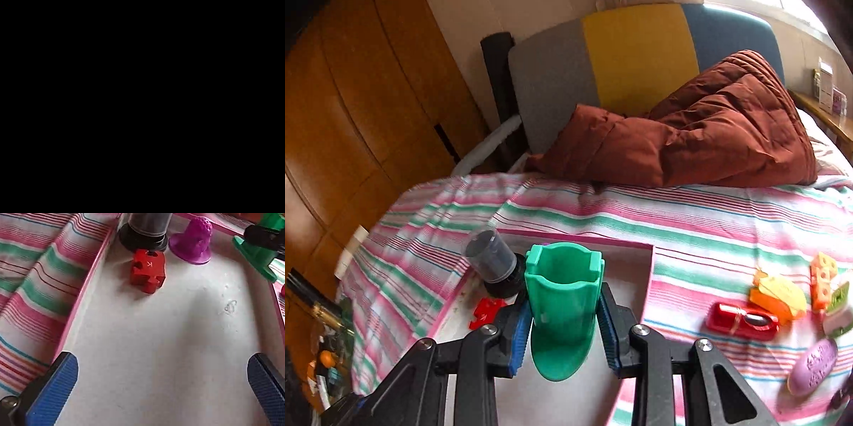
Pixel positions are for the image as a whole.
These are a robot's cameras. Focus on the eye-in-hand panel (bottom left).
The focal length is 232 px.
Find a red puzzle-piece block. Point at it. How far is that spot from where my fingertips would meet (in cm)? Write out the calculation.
Where the fingertips would meet: at (161, 349), depth: about 13.1 cm
Red puzzle-piece block: at (148, 270), depth: about 21.9 cm
Ahead = object depth - fingertip depth = 21.9 - 13.1 = 8.8 cm
Right of the fingertips: about -1.2 cm
Down from the fingertips: about -5.3 cm
Distance = sqrt(ahead^2 + right^2 + down^2) = sqrt(8.8^2 + (-1.2)^2 + (-5.3)^2) = 10.3 cm
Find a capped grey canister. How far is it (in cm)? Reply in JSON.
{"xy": [151, 217], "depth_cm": 23.0}
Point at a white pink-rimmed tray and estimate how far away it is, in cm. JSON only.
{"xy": [164, 365], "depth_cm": 17.9}
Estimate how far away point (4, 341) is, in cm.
14.3
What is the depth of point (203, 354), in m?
0.196
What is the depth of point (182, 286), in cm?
24.2
